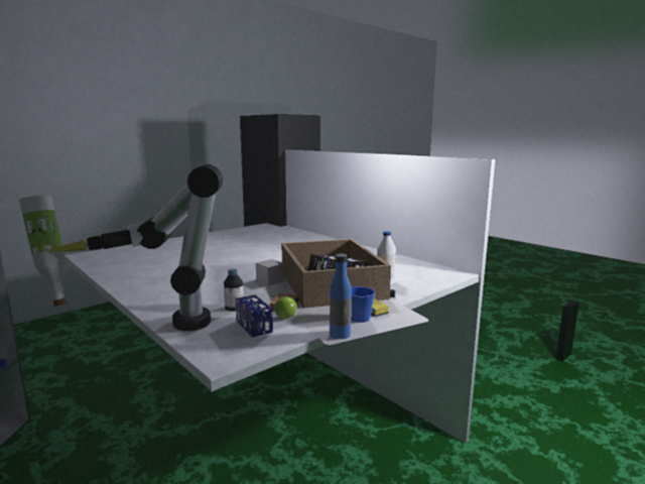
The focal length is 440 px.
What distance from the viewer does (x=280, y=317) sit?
133.5 cm

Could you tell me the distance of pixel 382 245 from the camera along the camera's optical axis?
5.345 ft

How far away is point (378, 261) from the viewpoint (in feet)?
5.088

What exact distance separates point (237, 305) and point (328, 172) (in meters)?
1.206

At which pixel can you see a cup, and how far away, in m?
(362,304), 1.297 m

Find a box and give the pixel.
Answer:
[254, 316]

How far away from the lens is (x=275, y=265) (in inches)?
64.61

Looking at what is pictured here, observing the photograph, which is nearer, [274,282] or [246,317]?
[246,317]

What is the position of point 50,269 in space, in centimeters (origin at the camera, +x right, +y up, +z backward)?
(-73.2, -7.5, -119.5)

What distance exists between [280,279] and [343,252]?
31.3cm

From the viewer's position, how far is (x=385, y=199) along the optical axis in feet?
6.795

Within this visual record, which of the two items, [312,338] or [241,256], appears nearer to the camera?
[312,338]

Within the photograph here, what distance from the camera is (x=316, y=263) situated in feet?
4.908

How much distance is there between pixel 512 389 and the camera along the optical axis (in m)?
2.353

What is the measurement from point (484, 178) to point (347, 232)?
2.646 ft

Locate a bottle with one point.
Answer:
(340, 300)

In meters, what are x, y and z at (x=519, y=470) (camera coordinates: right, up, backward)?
(0.796, -0.922, -1.791)

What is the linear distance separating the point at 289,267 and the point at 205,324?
432 mm

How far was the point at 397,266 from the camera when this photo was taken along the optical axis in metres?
1.875

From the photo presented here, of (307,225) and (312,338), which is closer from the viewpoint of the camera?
(312,338)
